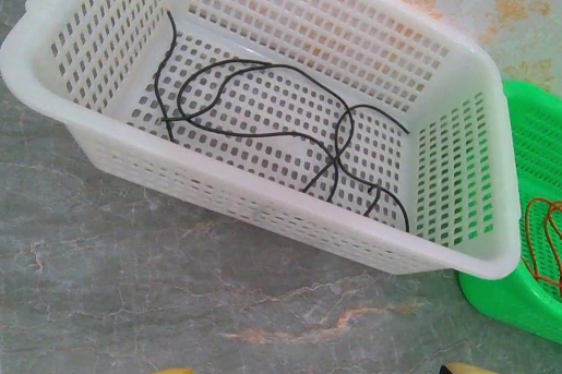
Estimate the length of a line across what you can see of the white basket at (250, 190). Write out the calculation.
Actual size ≈ 35.6 cm
Edge pixels: (28, 0), (516, 174)
Apparent size = √((516 − 28)² + (174 − 0)²) = 518 px
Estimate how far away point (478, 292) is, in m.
0.38
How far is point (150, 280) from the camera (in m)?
0.30
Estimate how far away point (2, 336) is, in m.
0.25
